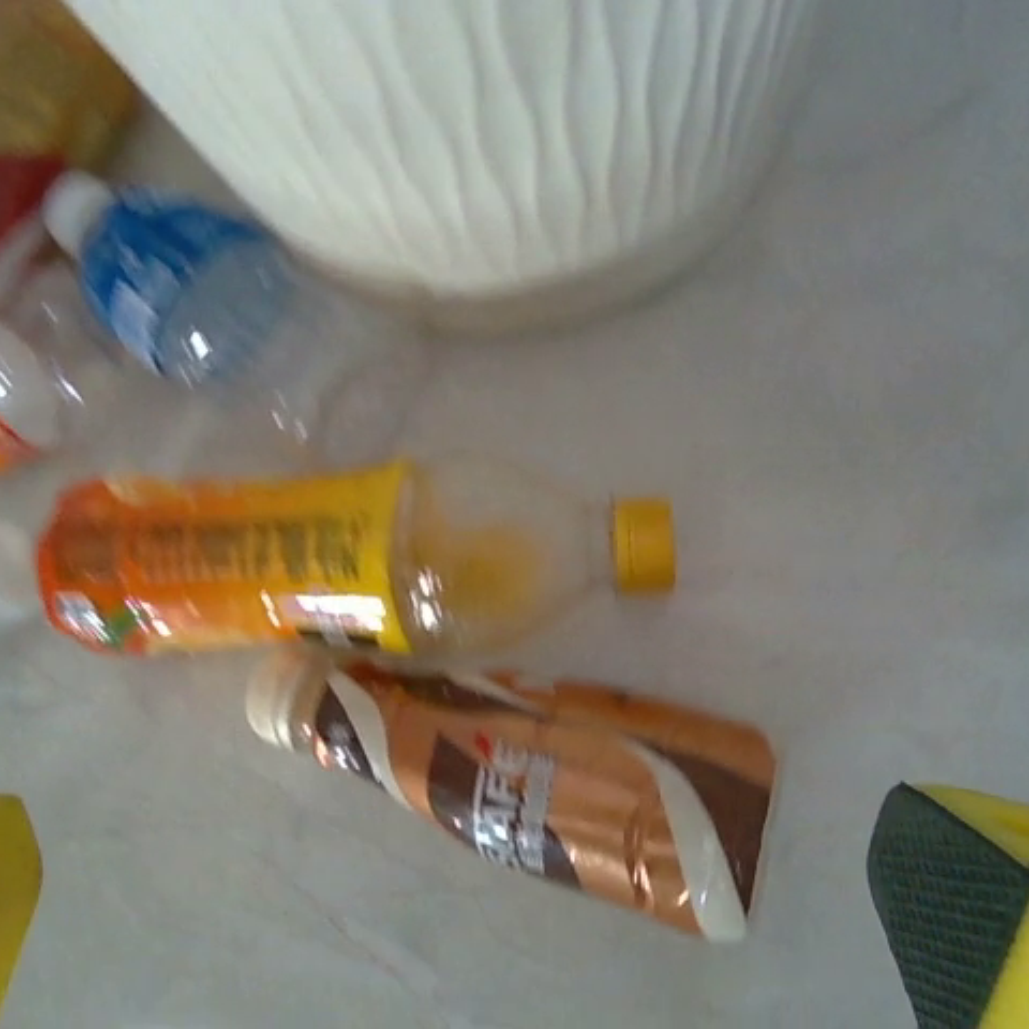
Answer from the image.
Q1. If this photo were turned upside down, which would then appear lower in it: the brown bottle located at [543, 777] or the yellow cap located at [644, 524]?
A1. the yellow cap

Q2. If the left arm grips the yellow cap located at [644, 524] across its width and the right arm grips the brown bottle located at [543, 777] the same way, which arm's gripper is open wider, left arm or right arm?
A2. right arm

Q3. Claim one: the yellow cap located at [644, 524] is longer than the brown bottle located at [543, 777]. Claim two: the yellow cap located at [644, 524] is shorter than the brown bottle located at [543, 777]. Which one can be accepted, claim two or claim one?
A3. claim two

